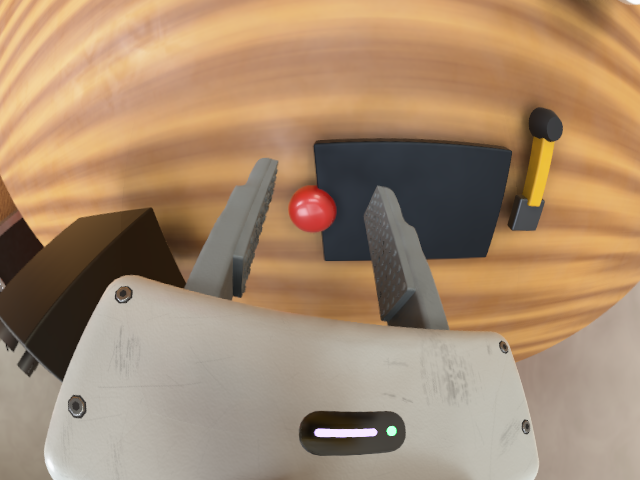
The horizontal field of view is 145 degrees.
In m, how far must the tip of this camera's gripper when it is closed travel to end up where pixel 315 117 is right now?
0.06

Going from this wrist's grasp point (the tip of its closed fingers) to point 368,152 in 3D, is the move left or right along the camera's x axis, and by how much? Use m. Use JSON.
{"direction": "right", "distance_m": 0.030}

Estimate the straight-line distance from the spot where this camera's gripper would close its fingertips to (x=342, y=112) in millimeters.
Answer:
57

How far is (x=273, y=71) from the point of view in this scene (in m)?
0.14

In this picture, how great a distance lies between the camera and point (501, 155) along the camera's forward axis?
0.478ft

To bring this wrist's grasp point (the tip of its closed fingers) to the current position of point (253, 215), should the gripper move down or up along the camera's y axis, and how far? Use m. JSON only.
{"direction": "down", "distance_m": 0.025}

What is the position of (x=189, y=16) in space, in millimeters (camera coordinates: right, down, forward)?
(-97, -166, 118)

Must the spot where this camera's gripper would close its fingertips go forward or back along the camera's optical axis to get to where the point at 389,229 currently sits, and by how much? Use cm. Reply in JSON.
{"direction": "back", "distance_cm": 3.6}

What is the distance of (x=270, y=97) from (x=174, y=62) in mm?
88

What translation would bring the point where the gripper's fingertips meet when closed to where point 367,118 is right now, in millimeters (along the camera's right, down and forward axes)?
(30, -50, 16)

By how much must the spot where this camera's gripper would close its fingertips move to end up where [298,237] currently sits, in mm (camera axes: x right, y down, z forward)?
(-21, 31, 77)

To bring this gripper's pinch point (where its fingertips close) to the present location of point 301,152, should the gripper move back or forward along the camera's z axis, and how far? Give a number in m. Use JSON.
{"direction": "forward", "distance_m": 0.034}

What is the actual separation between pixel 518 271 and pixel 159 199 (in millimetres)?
379

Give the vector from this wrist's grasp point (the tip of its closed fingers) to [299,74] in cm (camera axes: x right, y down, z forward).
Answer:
(-1.6, -7.7, 0.2)

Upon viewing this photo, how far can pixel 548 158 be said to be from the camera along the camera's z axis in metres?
0.13

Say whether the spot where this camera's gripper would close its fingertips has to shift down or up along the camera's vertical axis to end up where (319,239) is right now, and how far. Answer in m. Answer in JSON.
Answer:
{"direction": "down", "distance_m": 0.033}

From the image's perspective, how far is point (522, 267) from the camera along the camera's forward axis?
0.21 meters

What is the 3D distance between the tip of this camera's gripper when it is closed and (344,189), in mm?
38

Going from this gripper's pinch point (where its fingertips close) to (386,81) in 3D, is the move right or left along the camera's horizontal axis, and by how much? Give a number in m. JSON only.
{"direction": "right", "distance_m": 0.042}

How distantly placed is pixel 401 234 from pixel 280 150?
0.12m
